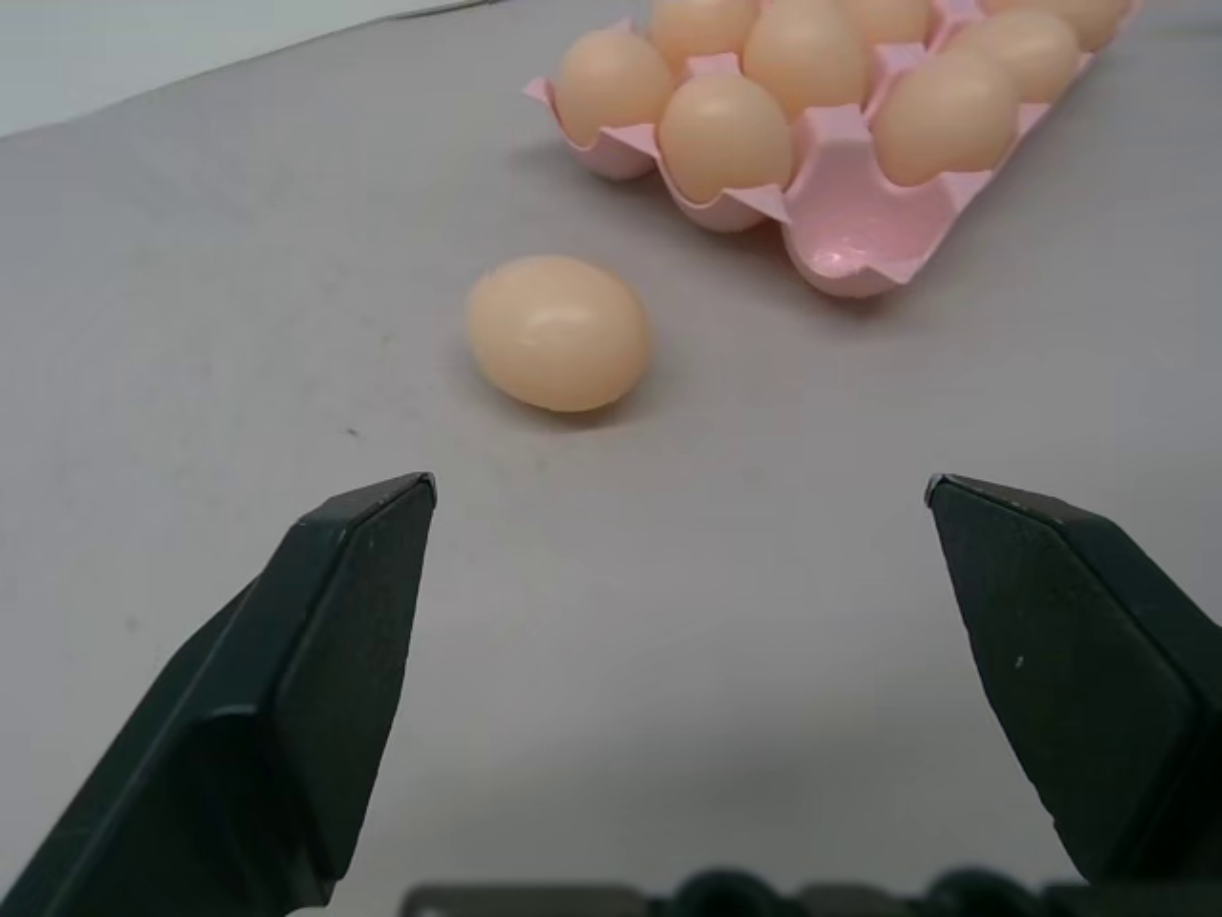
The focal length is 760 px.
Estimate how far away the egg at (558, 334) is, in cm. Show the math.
Physical size ≈ 4.5 cm
Edges: (468, 334), (650, 334)
Apparent size = 650 - 468 = 182 px
Distance from the camera = focal length * physical size / apparent size = 760 * 4.5 / 182 = 18.8 cm
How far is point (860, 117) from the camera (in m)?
0.228
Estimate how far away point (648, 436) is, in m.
0.196
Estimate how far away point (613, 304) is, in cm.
18.4
